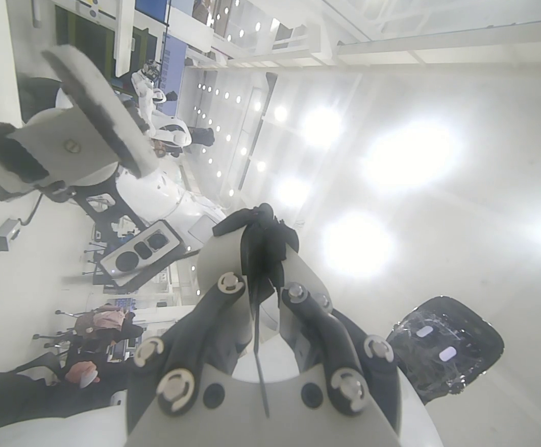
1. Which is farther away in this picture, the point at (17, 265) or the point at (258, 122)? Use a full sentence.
Of the point at (17, 265) and the point at (258, 122), the one farther from the camera is the point at (258, 122).
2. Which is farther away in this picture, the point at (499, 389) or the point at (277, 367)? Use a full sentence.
Of the point at (499, 389) and the point at (277, 367), the one farther from the camera is the point at (499, 389).
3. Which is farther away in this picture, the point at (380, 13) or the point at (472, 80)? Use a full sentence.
Of the point at (380, 13) and the point at (472, 80), the one farther from the camera is the point at (380, 13).
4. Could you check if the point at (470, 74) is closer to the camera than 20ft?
yes
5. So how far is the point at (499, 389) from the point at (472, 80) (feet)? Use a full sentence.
In the real scene, the point at (499, 389) and the point at (472, 80) are separated by 13.3ft, point to point.
